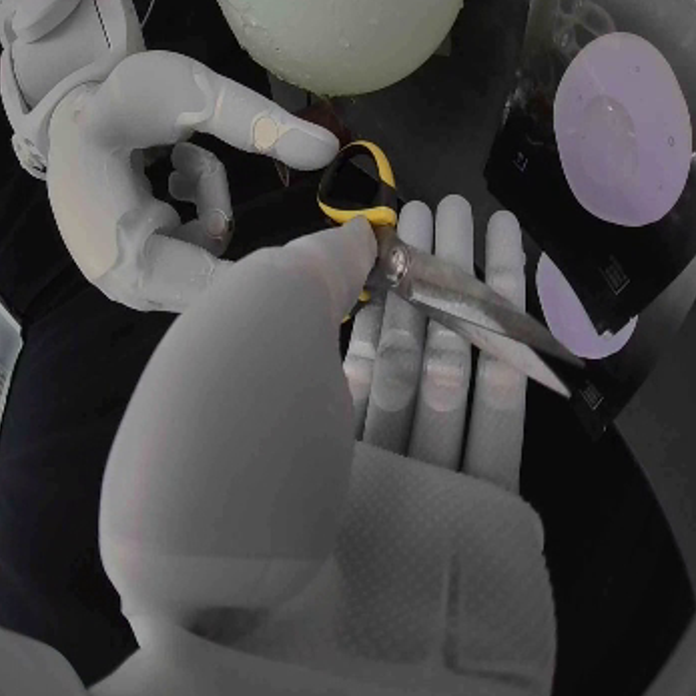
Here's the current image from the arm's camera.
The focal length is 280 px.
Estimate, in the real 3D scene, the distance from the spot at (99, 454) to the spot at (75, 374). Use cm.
~33 cm.
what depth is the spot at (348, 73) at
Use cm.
~12 cm.
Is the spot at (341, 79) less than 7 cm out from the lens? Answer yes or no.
No.
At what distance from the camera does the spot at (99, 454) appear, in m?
~0.50 m.
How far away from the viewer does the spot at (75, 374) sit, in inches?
~24 in.
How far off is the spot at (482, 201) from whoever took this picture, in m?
~0.22 m.
